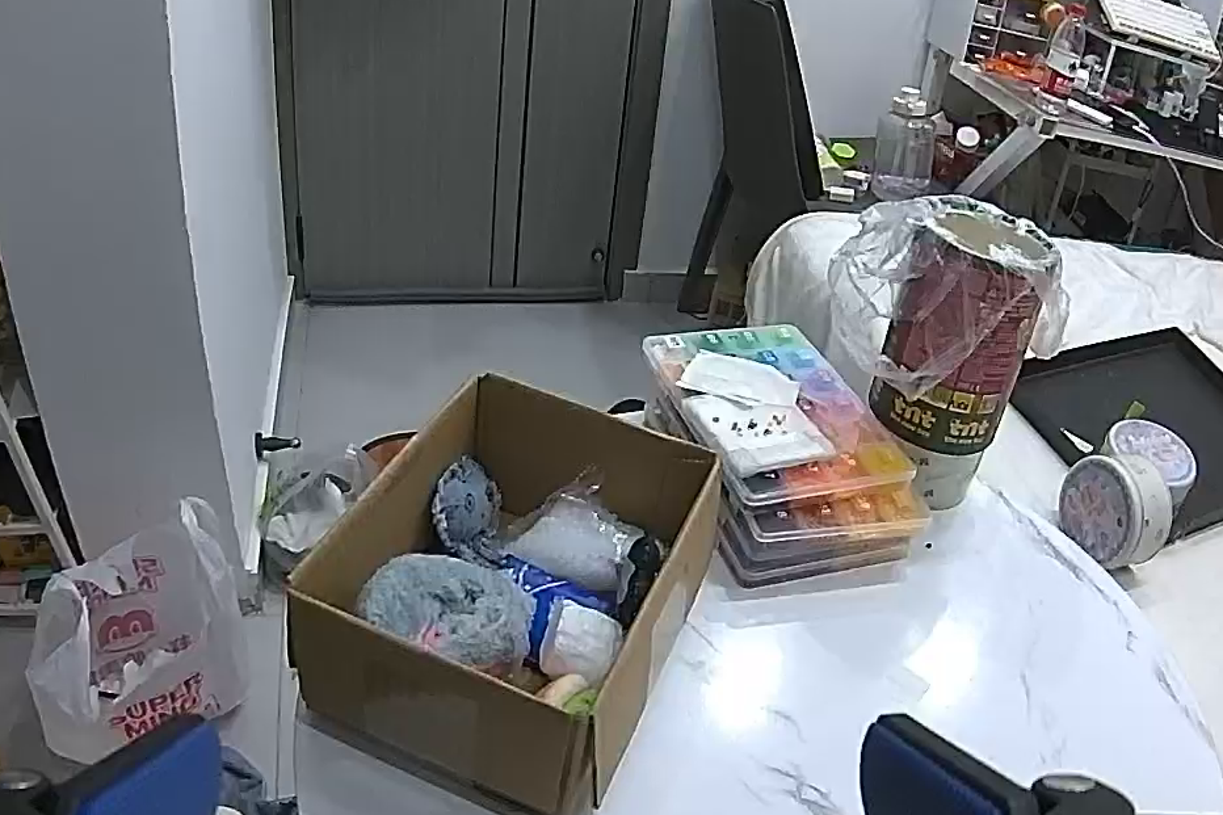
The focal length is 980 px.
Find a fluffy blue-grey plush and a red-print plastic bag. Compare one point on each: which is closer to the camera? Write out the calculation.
Fluffy blue-grey plush: at (449, 605), depth: about 47.7 cm
Red-print plastic bag: at (135, 641), depth: about 112.3 cm
Comparison: 47.7 < 112.3
Closer to the camera: fluffy blue-grey plush
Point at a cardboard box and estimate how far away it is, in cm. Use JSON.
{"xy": [449, 717], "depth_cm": 43.3}
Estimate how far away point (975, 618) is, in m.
0.592
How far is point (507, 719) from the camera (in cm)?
41.6
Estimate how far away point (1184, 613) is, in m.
0.956
